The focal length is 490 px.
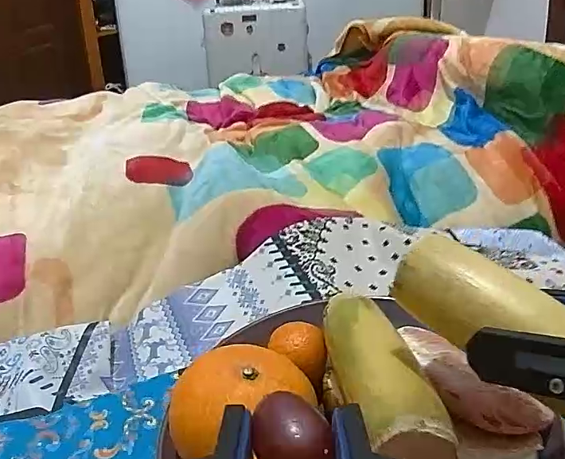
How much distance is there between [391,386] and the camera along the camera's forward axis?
17.3 centimetres

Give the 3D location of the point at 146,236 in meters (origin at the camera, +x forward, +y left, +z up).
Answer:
(0.478, 0.135, -0.005)

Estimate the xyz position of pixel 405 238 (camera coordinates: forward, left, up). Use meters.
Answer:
(0.421, -0.107, -0.006)

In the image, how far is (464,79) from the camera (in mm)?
745

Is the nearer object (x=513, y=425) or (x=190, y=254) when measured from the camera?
(x=513, y=425)

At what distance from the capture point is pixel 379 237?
440 mm

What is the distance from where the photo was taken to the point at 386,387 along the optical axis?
0.568ft

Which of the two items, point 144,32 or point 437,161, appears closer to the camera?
point 437,161

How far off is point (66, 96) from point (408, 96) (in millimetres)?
1999

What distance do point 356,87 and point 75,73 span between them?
1784 mm

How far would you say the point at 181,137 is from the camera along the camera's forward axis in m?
0.714

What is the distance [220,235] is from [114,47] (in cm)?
168.8

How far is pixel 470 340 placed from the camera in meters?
0.147

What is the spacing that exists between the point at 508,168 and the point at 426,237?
46.6cm

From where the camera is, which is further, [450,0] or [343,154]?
[450,0]

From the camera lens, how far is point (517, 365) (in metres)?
0.127

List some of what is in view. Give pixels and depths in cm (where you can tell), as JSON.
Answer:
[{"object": "big orange", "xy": [234, 394]}, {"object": "smaller orange", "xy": [298, 345], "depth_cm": 23.9}, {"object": "pinkish peeled fruit", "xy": [484, 398], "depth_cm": 18.6}, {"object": "small dark red fruit", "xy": [291, 441], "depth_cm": 10.5}]

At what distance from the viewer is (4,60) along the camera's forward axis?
2.097 metres
